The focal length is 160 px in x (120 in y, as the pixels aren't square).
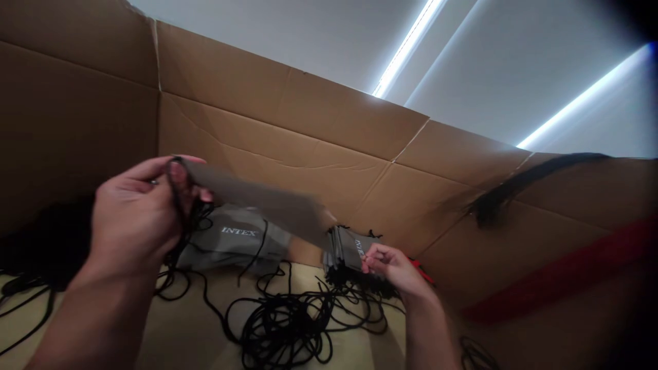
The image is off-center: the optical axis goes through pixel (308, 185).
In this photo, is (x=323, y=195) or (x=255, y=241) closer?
(x=255, y=241)

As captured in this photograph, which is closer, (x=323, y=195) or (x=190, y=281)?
(x=190, y=281)

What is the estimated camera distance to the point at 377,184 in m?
0.568

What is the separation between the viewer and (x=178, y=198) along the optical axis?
6.33 inches

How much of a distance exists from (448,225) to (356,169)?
0.478 metres

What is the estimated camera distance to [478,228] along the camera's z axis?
475 mm

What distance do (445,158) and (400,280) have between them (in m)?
0.475

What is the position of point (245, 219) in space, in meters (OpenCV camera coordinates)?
(-0.193, 0.138, 0.500)

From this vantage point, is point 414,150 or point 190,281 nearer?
point 190,281

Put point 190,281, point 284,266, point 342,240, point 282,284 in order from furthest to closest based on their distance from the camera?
point 342,240, point 284,266, point 282,284, point 190,281

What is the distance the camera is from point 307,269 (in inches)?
19.06

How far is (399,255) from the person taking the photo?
0.334 metres

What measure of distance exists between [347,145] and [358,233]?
0.453m

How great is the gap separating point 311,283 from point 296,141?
531 mm

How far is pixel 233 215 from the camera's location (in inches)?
19.59

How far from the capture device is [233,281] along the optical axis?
36.5cm

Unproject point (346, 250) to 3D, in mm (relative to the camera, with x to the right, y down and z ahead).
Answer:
(116, 269, 505)

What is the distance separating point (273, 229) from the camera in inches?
20.11

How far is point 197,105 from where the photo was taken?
456 millimetres

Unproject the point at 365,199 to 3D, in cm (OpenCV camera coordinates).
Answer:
(20.8, 7.1, 60.1)

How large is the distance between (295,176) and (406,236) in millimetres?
548

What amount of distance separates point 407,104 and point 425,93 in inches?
2.07

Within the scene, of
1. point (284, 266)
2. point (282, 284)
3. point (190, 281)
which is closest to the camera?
point (190, 281)
